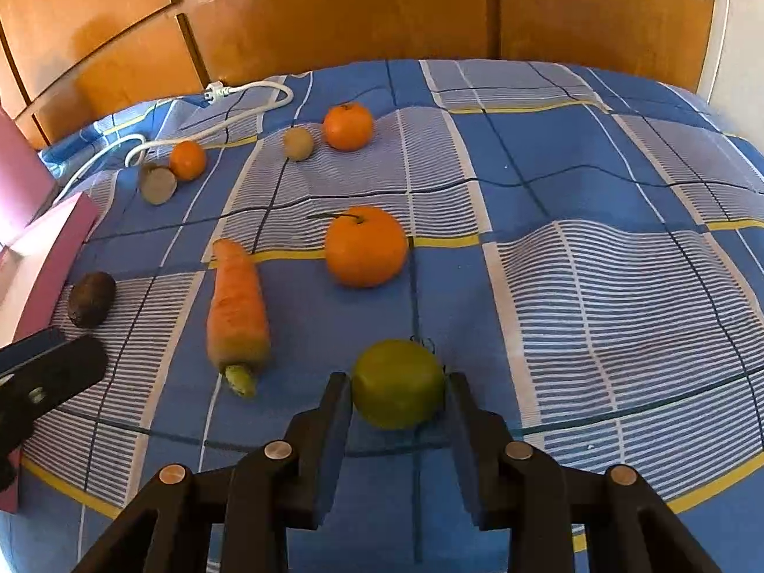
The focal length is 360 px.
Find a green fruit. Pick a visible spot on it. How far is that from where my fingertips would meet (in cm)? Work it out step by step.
Where the fingertips would meet: at (400, 385), depth: about 12.9 cm
Green fruit: at (396, 375), depth: about 11.3 cm
Forward = object depth - fingertip depth = 11.3 - 12.9 = -1.6 cm
Right of the fingertips: about -0.1 cm
Down from the fingertips: about -0.8 cm
Straight-line distance = sqrt(forward^2 + right^2 + down^2) = sqrt((-1.6)^2 + (-0.1)^2 + (-0.8)^2) = 1.8 cm
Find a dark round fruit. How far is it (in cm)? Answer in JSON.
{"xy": [93, 294], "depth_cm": 17.0}
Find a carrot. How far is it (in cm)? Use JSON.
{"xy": [238, 331], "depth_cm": 13.5}
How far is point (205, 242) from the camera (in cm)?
21.3
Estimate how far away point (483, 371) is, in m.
0.13
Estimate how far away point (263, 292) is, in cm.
18.0
